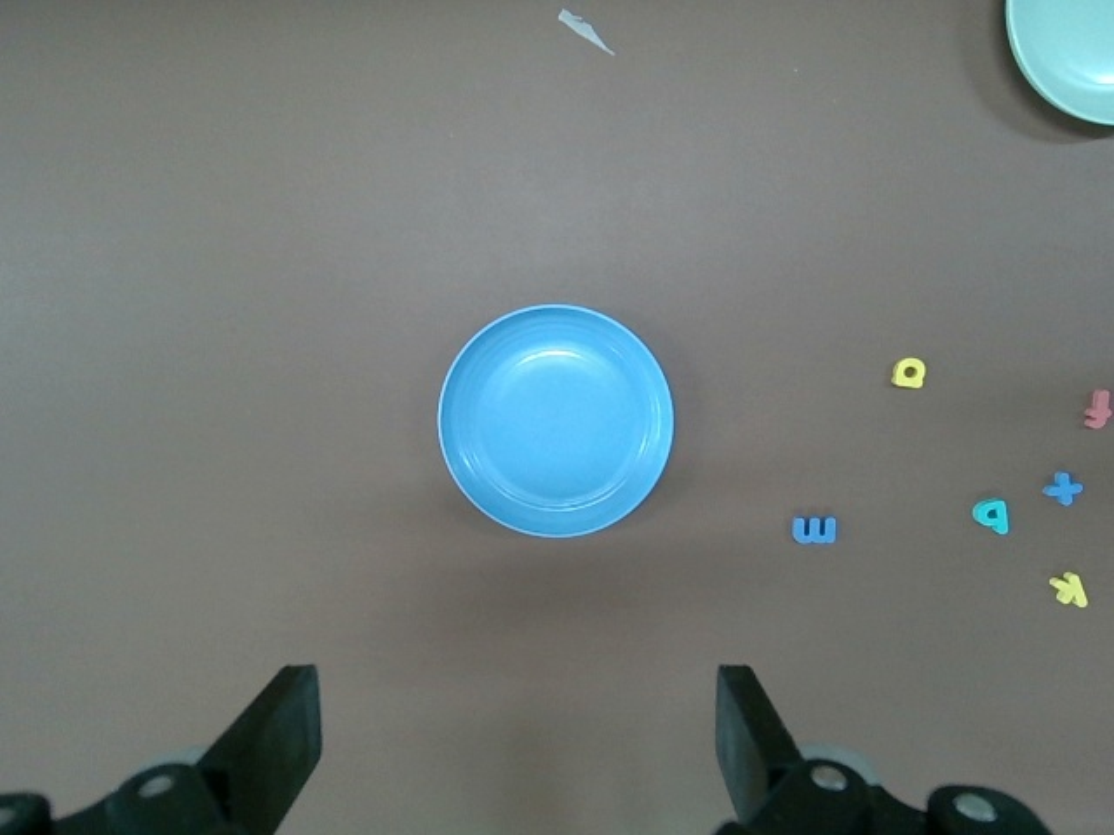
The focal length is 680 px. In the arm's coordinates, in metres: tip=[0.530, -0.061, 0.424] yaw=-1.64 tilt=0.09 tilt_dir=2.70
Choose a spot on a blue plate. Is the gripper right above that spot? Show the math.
Blue plate: pixel (556, 421)
Spot straight below the gripper: (567, 411)
Error right in the picture ≈ -0.009 m
Error up in the picture ≈ -0.009 m
Picture right, in the arm's axes = (cos(yaw), sin(yaw)) = (cos(-1.64), sin(-1.64)) = (-0.069, -0.998)
Picture up, in the arm's axes = (-sin(yaw), cos(yaw)) = (0.998, -0.069)
Move = error right · picture right + error up · picture up = -0.009 · (-0.069, -0.998) + (-0.009) · (0.998, -0.069) = (-0.008, 0.010) m
New position = tip + move = (0.530, -0.061) + (-0.008, 0.010) = (0.522, -0.051) m
Length of the move = √((-0.008)² + 0.010²) = 0.013 m
Lined up (within 0.02 m)? 0.013 < 0.02, so yes
